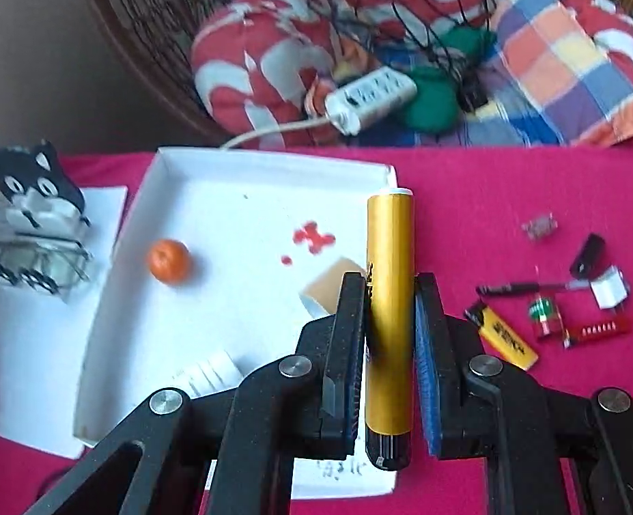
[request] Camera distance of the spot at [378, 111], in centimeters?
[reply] 49.5
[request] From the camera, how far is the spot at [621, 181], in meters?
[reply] 0.448
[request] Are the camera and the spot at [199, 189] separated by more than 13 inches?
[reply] yes
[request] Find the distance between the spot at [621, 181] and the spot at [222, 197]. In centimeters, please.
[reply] 50.6
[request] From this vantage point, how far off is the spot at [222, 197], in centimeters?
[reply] 44.5
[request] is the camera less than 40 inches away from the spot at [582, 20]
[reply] yes
